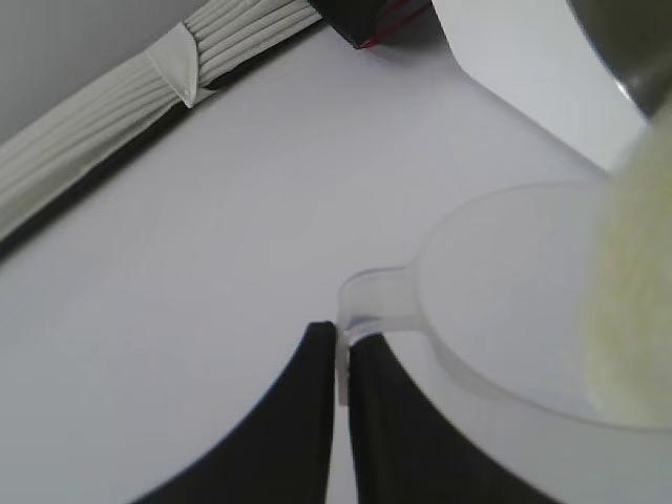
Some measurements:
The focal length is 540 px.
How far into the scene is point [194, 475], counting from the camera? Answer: around 6.6 centimeters
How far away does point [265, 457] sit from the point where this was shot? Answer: around 7.0 centimeters
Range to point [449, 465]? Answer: around 6.8 centimeters
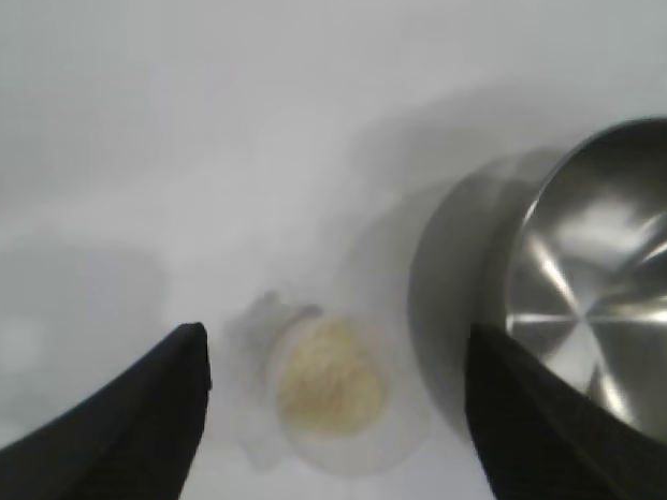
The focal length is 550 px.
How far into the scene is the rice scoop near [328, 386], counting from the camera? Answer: around 29.0 centimeters
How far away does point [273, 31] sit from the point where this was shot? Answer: around 32.6 centimeters
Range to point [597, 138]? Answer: around 26.6 centimeters
